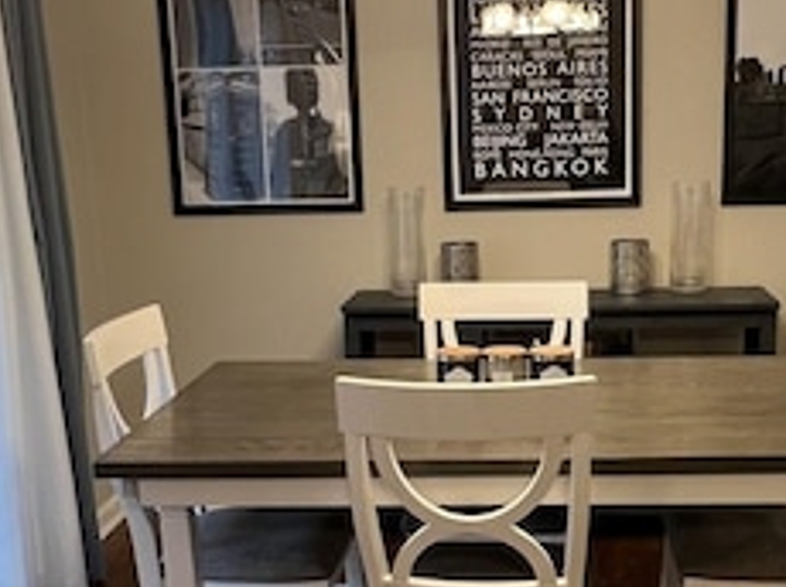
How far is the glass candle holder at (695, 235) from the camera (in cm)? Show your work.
Edges: (694, 182), (690, 290)
Physical size ≈ 37.7 cm
Apparent size = √((694 − 690)² + (290 − 182)²) = 108 px
Focal length ≈ 1150 px
Distance = focal length × physical size / apparent size = 1150 × 37.7 / 108 = 401.4 cm
